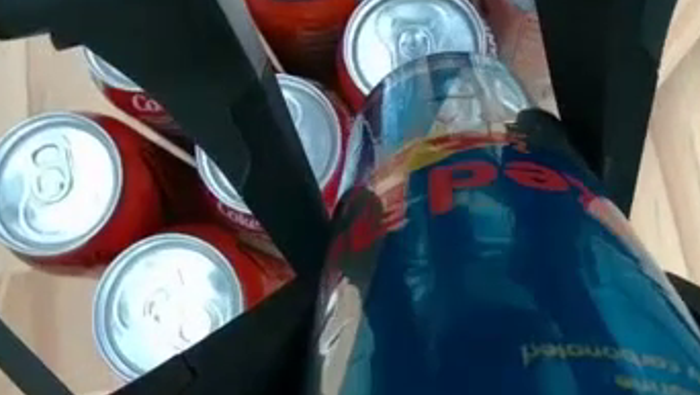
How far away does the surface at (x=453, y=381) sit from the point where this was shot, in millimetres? 61 mm
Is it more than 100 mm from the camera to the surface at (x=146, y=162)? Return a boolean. True
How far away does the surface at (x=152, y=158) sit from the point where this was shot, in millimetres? 273 mm
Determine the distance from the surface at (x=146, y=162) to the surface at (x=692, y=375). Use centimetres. 23.8 cm
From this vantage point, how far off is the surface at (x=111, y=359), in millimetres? 241 mm
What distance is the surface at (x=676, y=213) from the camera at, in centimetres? 38.1 cm
